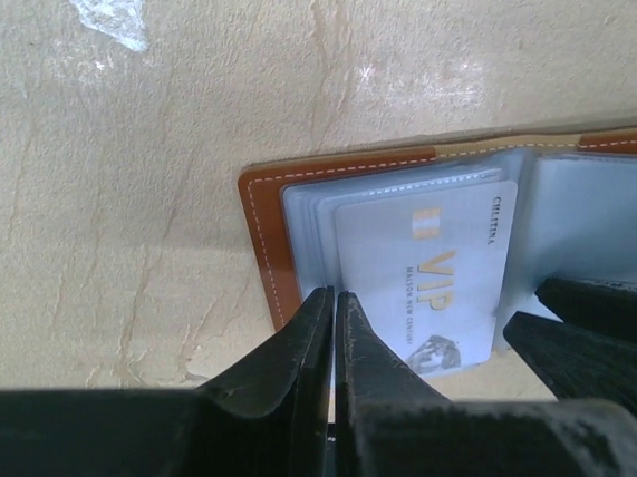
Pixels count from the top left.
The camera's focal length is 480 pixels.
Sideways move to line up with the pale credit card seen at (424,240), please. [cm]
The lateral move that lines the hand up with the pale credit card seen at (424,240) is 2.7cm right.
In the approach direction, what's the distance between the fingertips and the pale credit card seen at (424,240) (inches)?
The axial distance from the jaws to the pale credit card seen at (424,240) is 0.5in.
